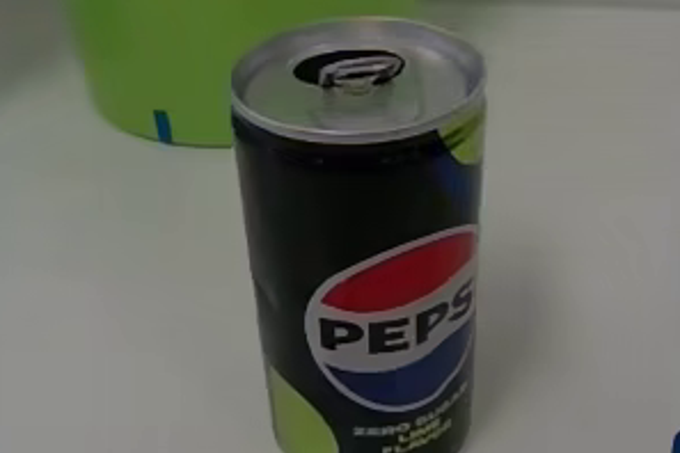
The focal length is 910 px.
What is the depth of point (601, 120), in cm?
36.4
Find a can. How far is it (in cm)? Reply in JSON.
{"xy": [362, 177], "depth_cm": 16.6}
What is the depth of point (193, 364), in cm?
26.1
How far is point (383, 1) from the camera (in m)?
0.356
